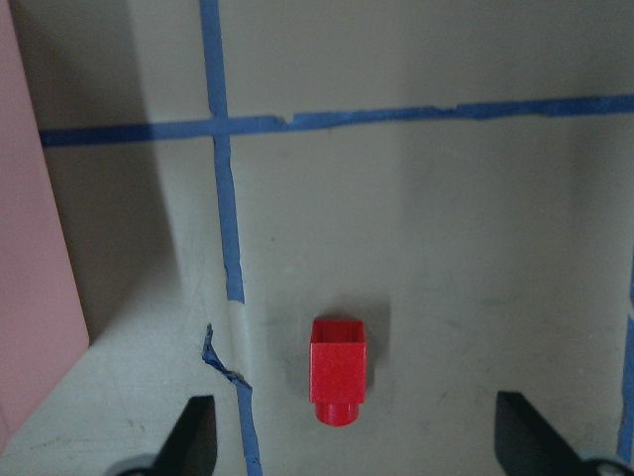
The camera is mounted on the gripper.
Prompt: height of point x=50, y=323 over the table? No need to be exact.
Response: 4 centimetres.

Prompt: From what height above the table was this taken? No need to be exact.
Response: 26 centimetres.

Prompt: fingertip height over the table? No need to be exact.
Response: 12 centimetres.

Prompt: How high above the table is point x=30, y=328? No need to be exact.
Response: 5 centimetres.

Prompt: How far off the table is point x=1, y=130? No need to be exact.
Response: 4 centimetres.

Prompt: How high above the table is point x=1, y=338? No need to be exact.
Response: 8 centimetres.

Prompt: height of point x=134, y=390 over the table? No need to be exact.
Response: 0 centimetres.

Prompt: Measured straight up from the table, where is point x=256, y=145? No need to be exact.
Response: 0 centimetres.

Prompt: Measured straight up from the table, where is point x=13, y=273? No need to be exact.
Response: 6 centimetres.

